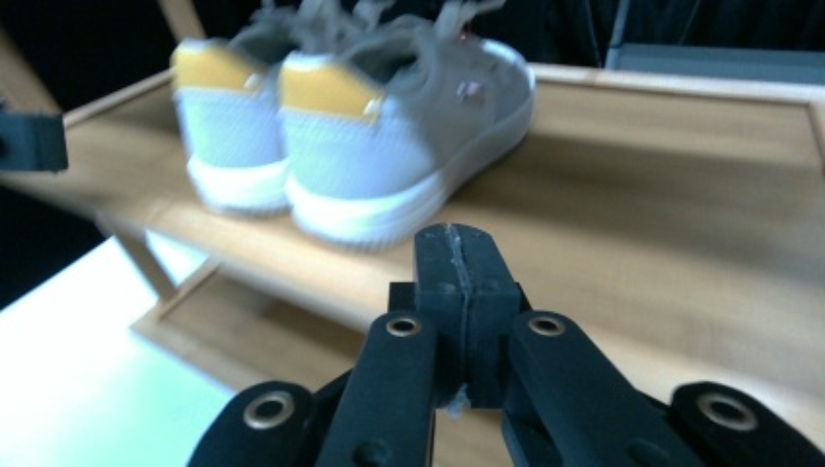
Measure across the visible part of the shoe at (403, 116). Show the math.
True size ~ 8.2 cm
Edge pixels: (377, 36), (435, 213)
Size in the image = sqrt((435 - 377)**2 + (213 - 36)**2) = 186 px
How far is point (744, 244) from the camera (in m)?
0.15
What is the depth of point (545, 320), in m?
0.07
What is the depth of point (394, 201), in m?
0.16
